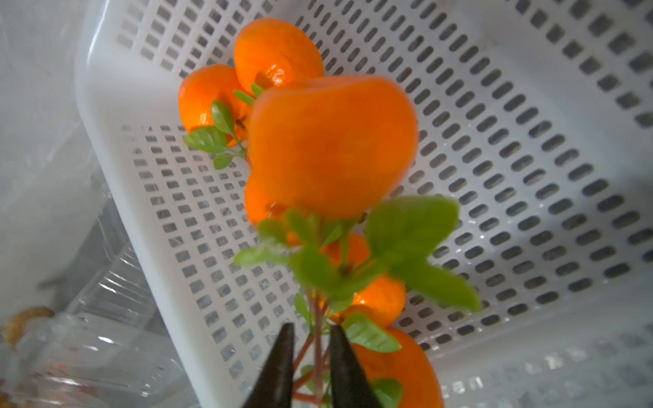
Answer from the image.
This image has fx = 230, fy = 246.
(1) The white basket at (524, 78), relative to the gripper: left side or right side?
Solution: Right.
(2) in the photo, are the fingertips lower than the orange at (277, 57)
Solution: Yes.
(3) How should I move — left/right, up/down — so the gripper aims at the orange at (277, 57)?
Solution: 0.023 metres to the left / 0.100 metres up.
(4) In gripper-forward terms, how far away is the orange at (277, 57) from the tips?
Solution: Approx. 0.093 metres.
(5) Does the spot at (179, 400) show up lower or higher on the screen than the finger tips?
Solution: Lower.
